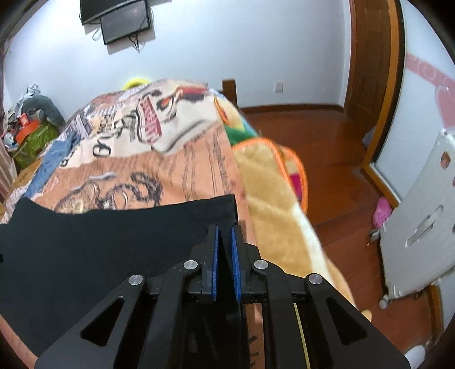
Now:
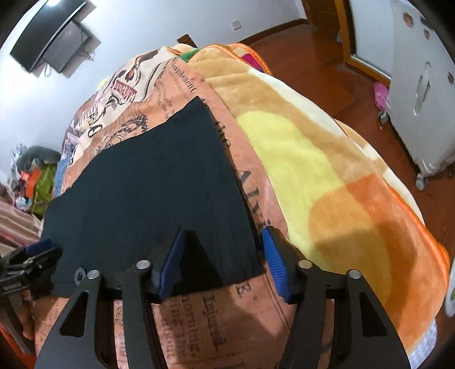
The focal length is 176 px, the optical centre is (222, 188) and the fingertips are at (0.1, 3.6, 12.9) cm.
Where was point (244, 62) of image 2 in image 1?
[290, 188]
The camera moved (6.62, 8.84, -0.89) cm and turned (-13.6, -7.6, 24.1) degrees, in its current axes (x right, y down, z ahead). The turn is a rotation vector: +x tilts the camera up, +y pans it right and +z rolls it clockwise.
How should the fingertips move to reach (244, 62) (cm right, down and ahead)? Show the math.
Same point in image 1: (290, 188)
Lens distortion: significant, but it mostly cancels in the depth
Without the rotation = (290, 188) rotated by (13.6, 7.6, -24.1) degrees = (306, 108)
Shift in x = 306 - 244 = 62 px
Pixels from centre = 306 - 222 = 84 px
Depth = (focal length × move right - pixels from centre × move ahead) / shift = (176 × 6.62 - 84 × (-0.89)) / 62 = (1165.12 - (-74.76)) / 62 = 1239.88 / 62 = 20.0 cm
Right of the camera ≈ 3.1 cm
Down from the camera ≈ -17.7 cm
From the fingertips = (right, down, depth) - fingertips = (3.1, -17.7, 20.0) - (0.1, 3.6, 12.9) = (3.0, -21.3, 7.1) cm
Would the fingertips close on that exact spot? no
